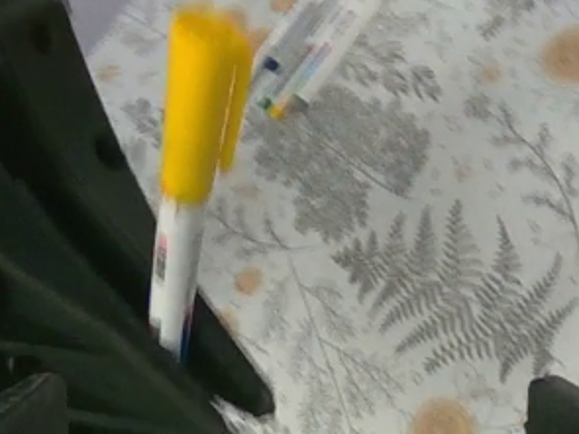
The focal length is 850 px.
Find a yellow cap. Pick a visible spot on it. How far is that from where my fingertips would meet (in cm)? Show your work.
Where the fingertips would meet: pixel (295, 386), depth ≈ 14.9 cm
Yellow cap: pixel (209, 69), depth ≈ 14.5 cm
Forward = object depth − fingertip depth = 14.5 − 14.9 = -0.4 cm
Right of the fingertips ≈ -1.5 cm
Down from the fingertips ≈ -5.4 cm
Straight-line distance = √(forward² + right² + down²) = √((-0.4)² + (-1.5)² + (-5.4)²) = 5.6 cm
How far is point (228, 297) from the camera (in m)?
0.580
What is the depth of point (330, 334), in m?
0.531
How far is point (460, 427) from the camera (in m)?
0.472
